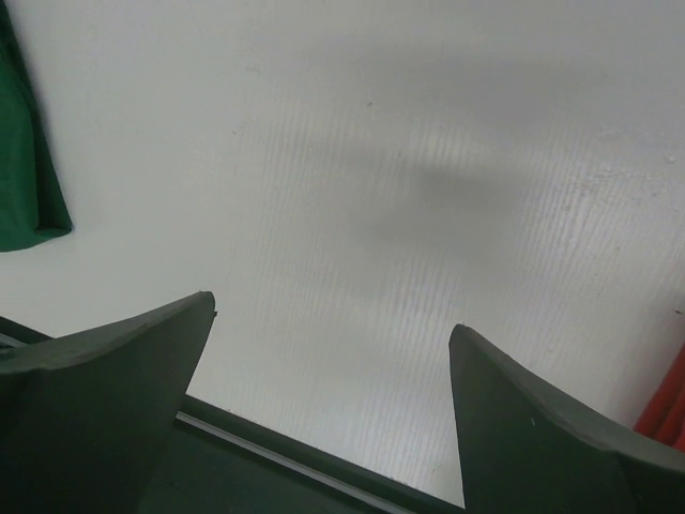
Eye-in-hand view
- Estimate, in the real 3D scene, the distance from the surface at <481, 386> to the surface at <99, 345>. Give it in centimeters. Answer in a sentence.
- My estimate is 9.3cm.
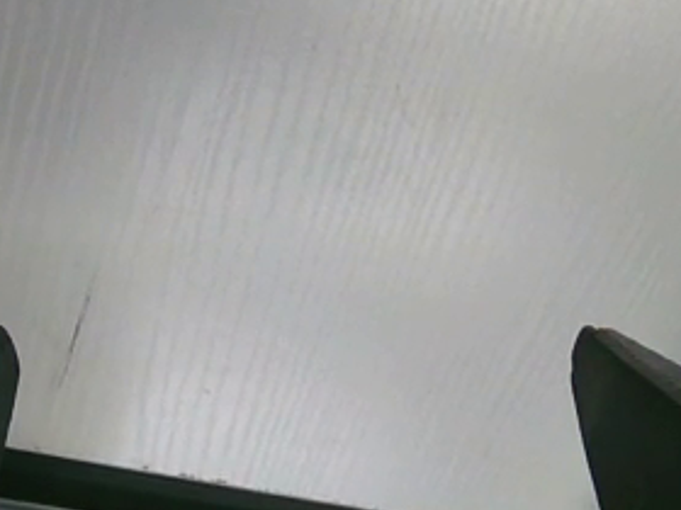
- Estimate, in the real 3D scene, the distance from the surface at <640, 195> to the surface at <241, 217>. Give it in centimeters. Answer in a sentence.
- My estimate is 11.2cm.
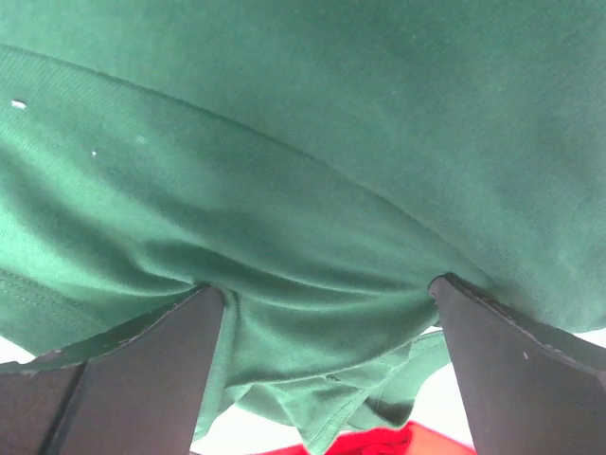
- Estimate, in the real 3D scene, the distance from the surface at <300, 143> to the surface at <118, 440>. Give it in centimeters. Answer in a sentence.
- My estimate is 8.9cm.
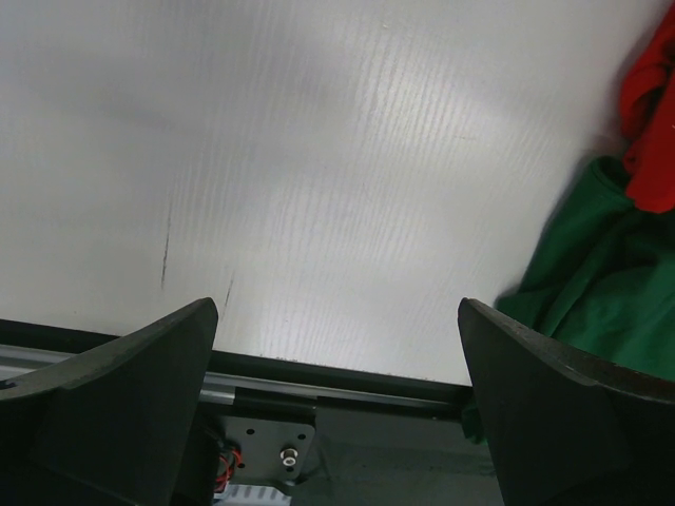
- Estimate, in the real 3D scene, the distance from the surface at <51, 188> to the surface at <429, 484>. Give it in centimeters. Answer in a sentence.
- My estimate is 38.0cm.
